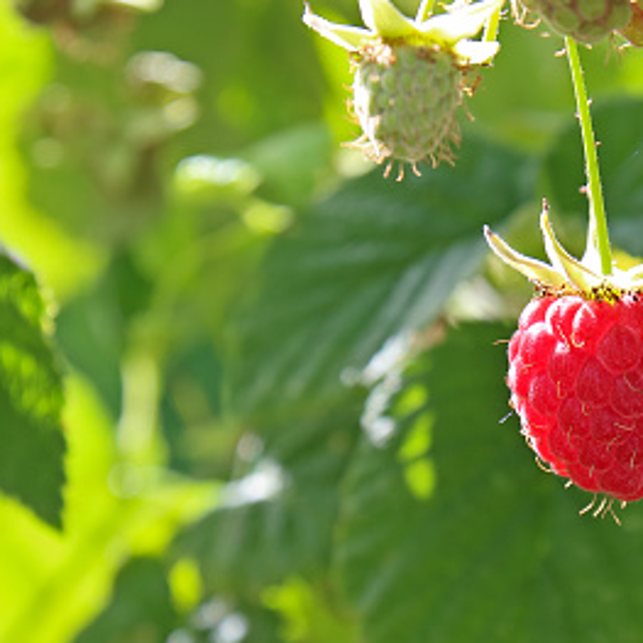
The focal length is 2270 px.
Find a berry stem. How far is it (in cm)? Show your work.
Pixel: (592, 165)
Endpoints: (570, 37), (607, 275)
Apparent size = √((607 - 570)² + (275 - 37)²) = 241 px
Real size ≈ 1.9 cm
Depth = focal length × real size / apparent size = 2270 × 1.9 / 241 = 17.9 cm
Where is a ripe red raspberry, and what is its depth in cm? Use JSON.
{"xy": [614, 389], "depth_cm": 18.3}
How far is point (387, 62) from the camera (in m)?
0.18
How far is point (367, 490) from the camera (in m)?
0.24
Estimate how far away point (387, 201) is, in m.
0.26
